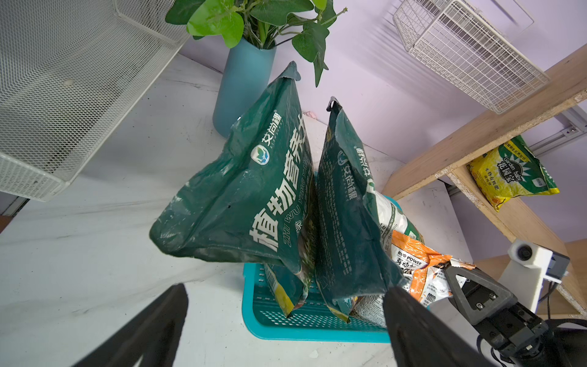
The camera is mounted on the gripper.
Question: Give the lateral move that would center the gripper on the teal basket at pixel (310,324).
Answer: 2.9 cm right

Question: The teal basket at pixel (310,324): how far above or below the gripper axis, as the wrist camera sees it?
Answer: 21.6 cm down

Question: How far should I advance the hand so its fingertips are level with the teal basket at pixel (310,324)?
Answer: ~11.3 cm

Question: Give me the fingertip distance to the blue pot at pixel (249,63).
Answer: ~35.3 cm

